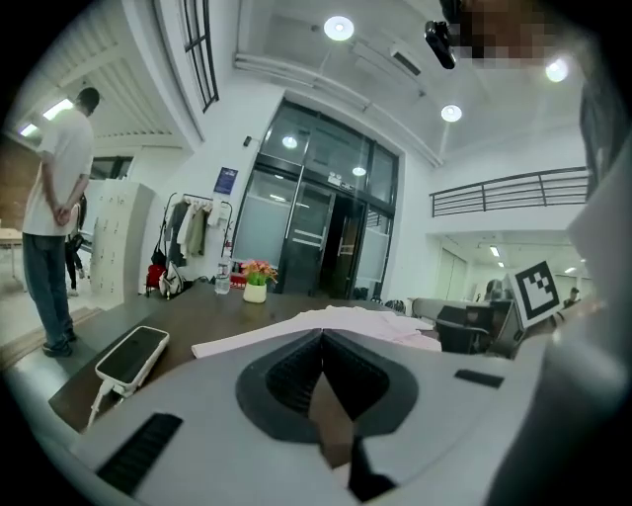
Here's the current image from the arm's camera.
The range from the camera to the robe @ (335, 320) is 59 centimeters.
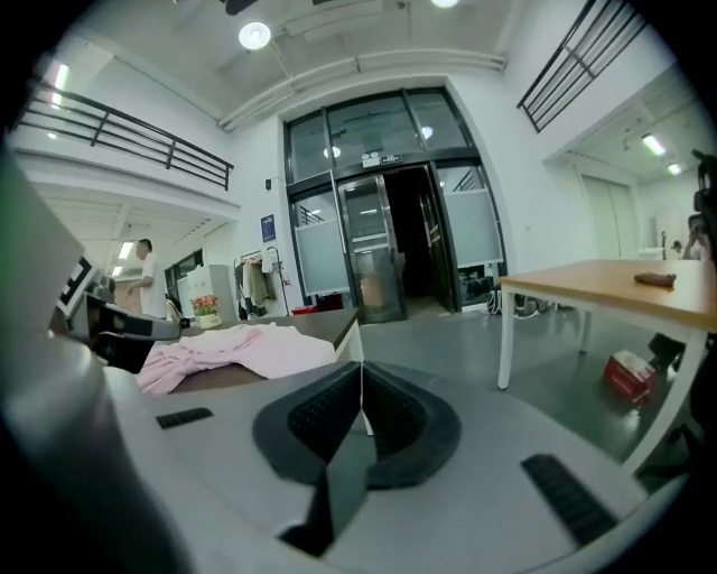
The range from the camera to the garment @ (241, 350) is 37 centimeters.
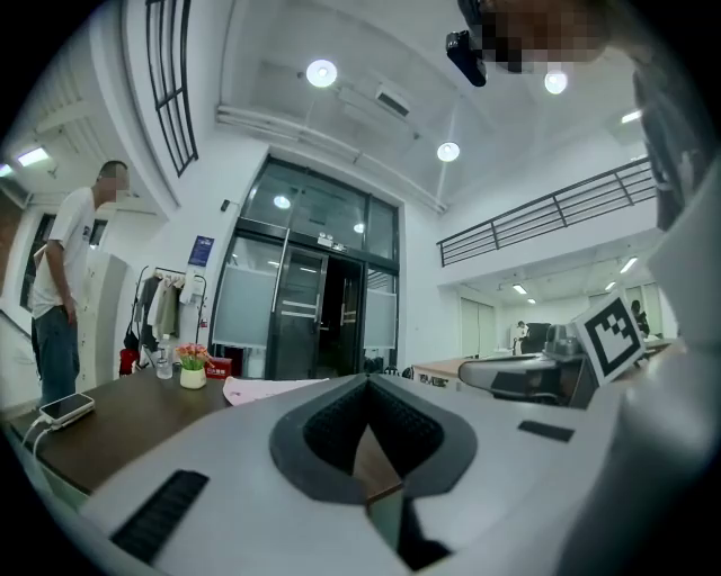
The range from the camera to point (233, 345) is 220 centimeters.
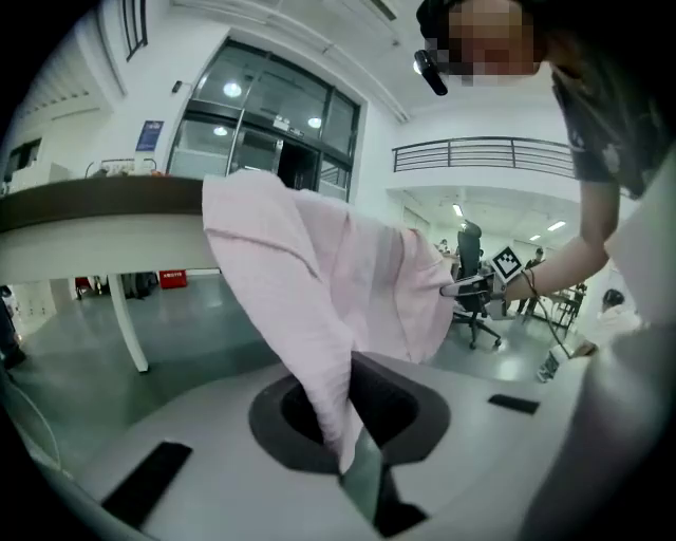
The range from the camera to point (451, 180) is 290 centimeters.
